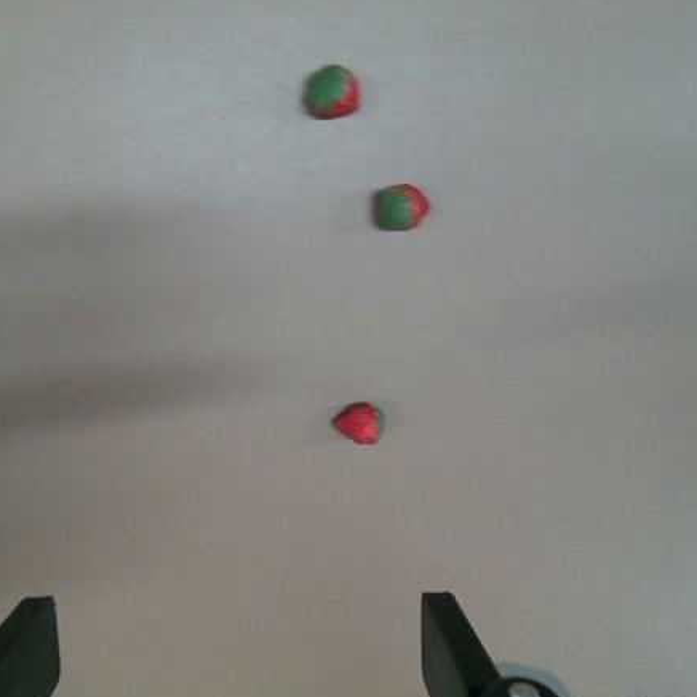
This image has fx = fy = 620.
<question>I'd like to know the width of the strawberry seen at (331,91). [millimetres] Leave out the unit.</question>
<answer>34</answer>
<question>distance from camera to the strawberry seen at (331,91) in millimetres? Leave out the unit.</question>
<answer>390</answer>
